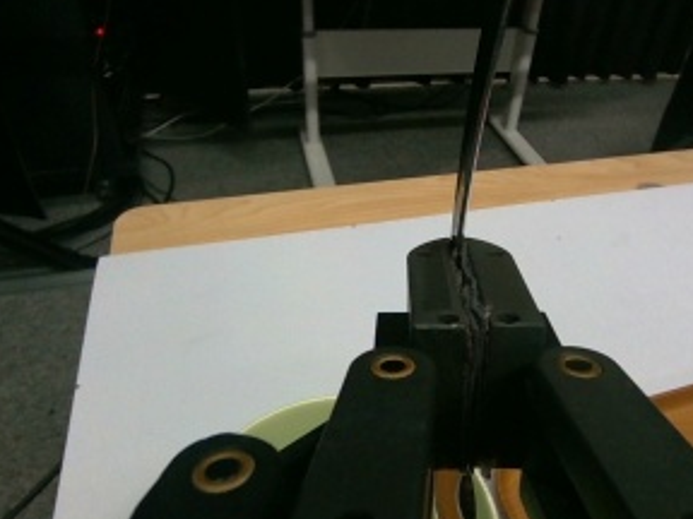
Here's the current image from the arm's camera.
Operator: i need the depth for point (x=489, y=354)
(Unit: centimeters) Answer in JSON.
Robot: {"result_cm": 8}
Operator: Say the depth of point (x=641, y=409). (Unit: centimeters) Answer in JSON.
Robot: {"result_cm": 6}
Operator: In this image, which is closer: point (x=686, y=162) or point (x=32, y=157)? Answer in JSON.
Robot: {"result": "point (x=686, y=162)"}
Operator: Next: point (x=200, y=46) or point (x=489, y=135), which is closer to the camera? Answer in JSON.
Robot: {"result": "point (x=200, y=46)"}
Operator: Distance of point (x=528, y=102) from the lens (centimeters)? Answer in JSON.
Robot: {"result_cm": 213}
